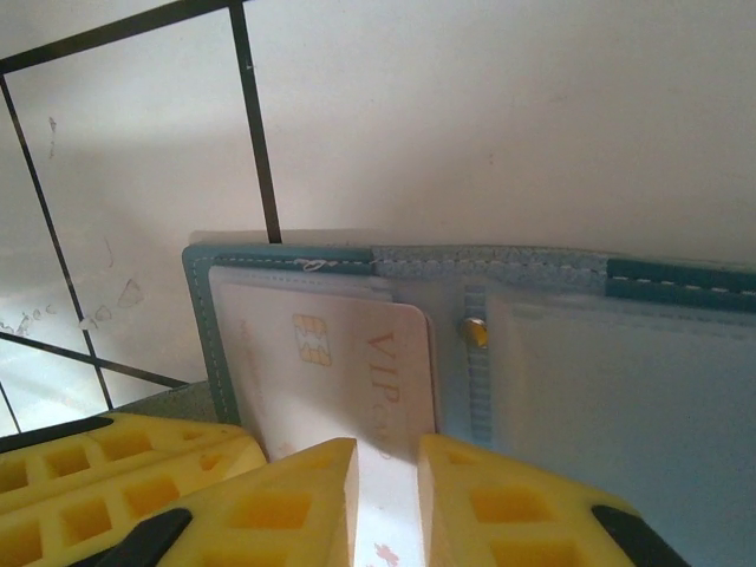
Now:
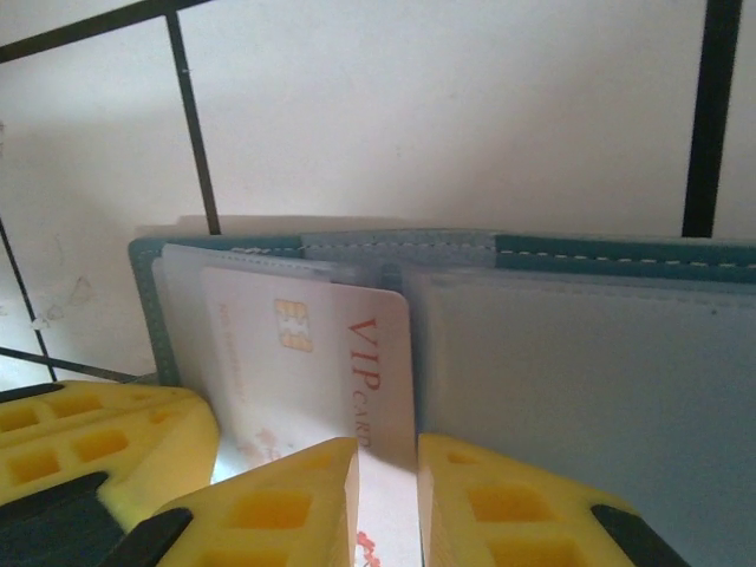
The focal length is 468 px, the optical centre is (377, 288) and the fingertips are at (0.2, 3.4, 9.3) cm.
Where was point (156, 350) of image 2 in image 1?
[208, 357]
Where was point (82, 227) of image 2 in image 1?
[132, 230]
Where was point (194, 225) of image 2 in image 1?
[251, 231]
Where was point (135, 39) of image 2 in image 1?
[195, 32]
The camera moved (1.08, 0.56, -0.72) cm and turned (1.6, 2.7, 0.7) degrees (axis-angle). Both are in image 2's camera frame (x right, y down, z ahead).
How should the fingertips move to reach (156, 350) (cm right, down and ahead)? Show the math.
In image 1: (208, 357)
Lens distortion: small
Without the rotation = (208, 357) rotated by (-1.6, -2.7, -0.7) degrees = (183, 374)
Shift in x = 183 - 156 = 27 px
Pixels from centre = 183 - 377 = -194 px
Depth = (focal length * move right - pixels from centre * move ahead) / shift = (468 * 1.08 - (-194) * (-0.72)) / 27 = (505.44 - 139.68) / 27 = 365.76 / 27 = 13.5 cm
Right of the camera = (x - centre x) * depth / focal length = (156 - 377) * 13.5 / 468 = -6.4 cm
Down from the camera = (y - centre y) * depth / focal length = (350 - 288) * 13.5 / 468 = 1.8 cm
From the fingertips = (right, down, depth) - fingertips = (-6.4, 1.8, 13.5) - (0.2, 3.4, 9.3) = (-6.6, -1.6, 4.2) cm
Between the fingers? no
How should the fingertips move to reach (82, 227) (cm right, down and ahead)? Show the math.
In image 1: (132, 230)
Lens distortion: small
Without the rotation = (132, 230) rotated by (-1.6, -2.7, -0.7) degrees = (103, 245)
Shift in x = 103 - 82 = 21 px
Pixels from centre = 103 - 377 = -274 px
Depth = (focal length * move right - pixels from centre * move ahead) / shift = (468 * 1.08 - (-274) * (-0.72)) / 21 = (505.44 - 197.28) / 21 = 308.16 / 21 = 14.7 cm
Right of the camera = (x - centre x) * depth / focal length = (82 - 377) * 14.7 / 468 = -9.3 cm
Down from the camera = (y - centre y) * depth / focal length = (227 - 288) * 14.7 / 468 = -1.9 cm
From the fingertips = (right, down, depth) - fingertips = (-9.3, -1.9, 14.7) - (0.2, 3.4, 9.3) = (-9.5, -5.3, 5.4) cm
Between the fingers? no
